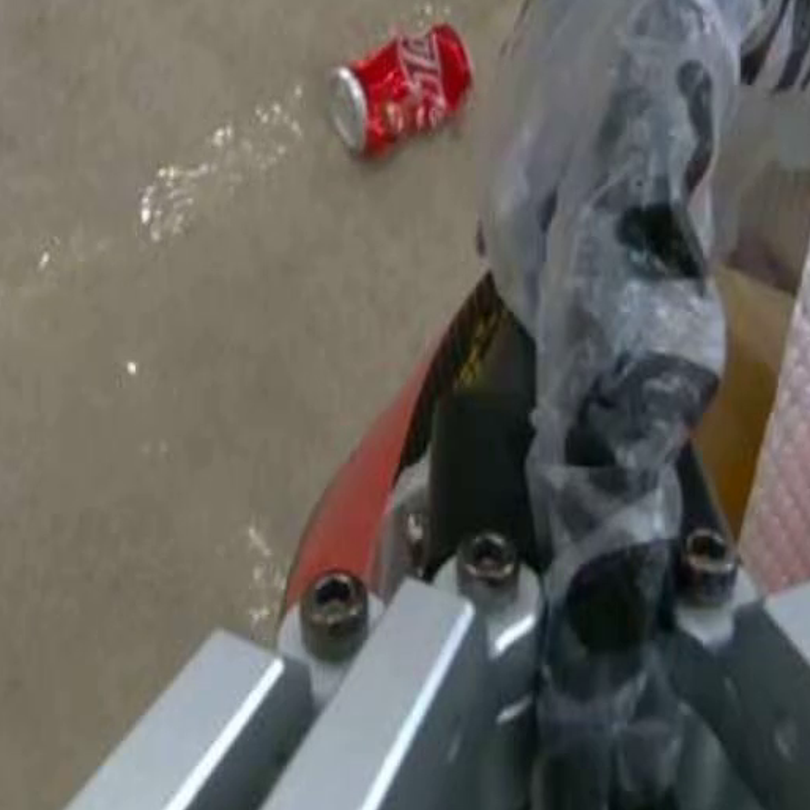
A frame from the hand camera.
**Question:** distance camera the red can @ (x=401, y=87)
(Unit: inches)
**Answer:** 25.7in

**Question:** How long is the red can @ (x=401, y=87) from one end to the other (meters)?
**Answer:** 0.126m

